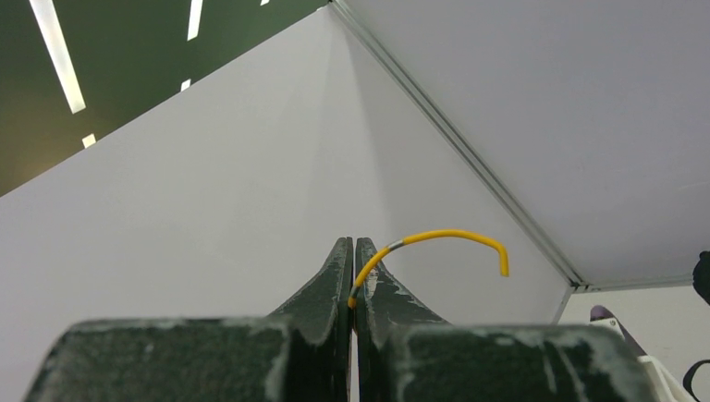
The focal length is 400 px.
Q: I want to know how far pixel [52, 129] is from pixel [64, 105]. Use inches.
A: 7.0 inches
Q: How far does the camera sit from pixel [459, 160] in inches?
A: 38.2 inches
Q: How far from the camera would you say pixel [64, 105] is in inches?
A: 80.9 inches
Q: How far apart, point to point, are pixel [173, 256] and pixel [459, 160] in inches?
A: 26.2 inches
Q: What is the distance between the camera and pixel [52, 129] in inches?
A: 83.8 inches
